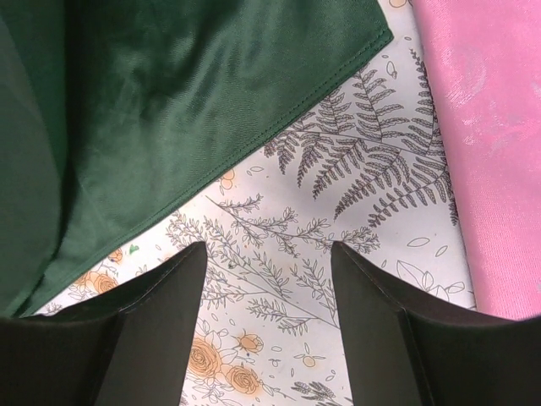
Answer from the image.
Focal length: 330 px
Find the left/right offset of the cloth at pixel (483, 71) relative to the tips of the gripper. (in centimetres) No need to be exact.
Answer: right: 10
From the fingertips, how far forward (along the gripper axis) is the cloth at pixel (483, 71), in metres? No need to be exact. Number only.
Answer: 0.07
